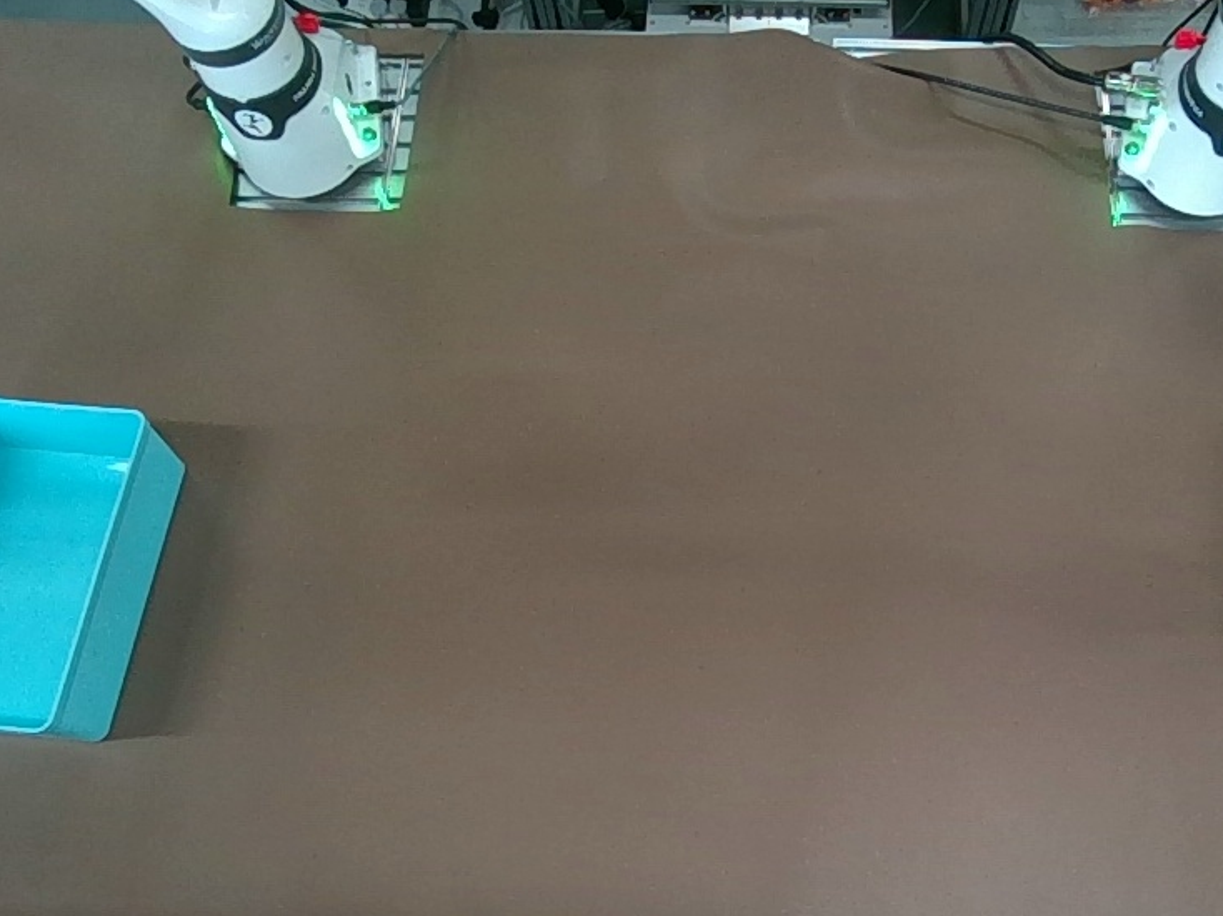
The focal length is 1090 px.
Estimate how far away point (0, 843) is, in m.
1.03
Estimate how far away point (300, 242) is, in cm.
123.7
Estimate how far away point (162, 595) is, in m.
1.10
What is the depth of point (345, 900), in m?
1.01
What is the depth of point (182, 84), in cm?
127.4
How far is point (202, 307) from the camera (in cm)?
121.1
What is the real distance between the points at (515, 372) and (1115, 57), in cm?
81.2
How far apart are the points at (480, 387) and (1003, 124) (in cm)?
68.6
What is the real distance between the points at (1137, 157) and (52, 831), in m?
1.34
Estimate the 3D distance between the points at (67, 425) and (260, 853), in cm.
48.3
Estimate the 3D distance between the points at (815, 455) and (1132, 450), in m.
0.34
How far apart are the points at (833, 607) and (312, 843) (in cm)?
54.9
